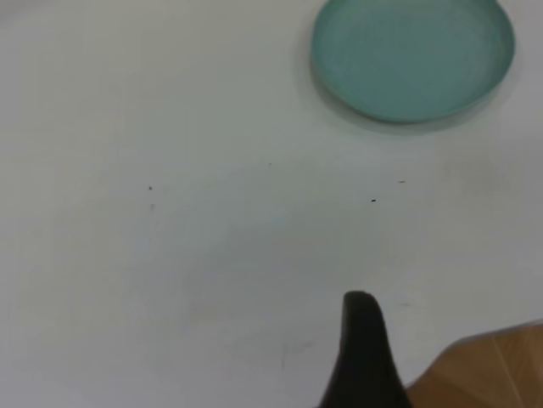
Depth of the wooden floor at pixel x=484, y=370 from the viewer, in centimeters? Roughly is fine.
41 centimeters
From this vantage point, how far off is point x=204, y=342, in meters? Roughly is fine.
0.43 meters
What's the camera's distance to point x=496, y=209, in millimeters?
456 millimeters
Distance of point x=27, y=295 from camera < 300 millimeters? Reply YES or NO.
NO
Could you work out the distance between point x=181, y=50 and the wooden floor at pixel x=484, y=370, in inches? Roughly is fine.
17 inches
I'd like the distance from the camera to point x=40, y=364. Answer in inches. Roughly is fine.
17 inches
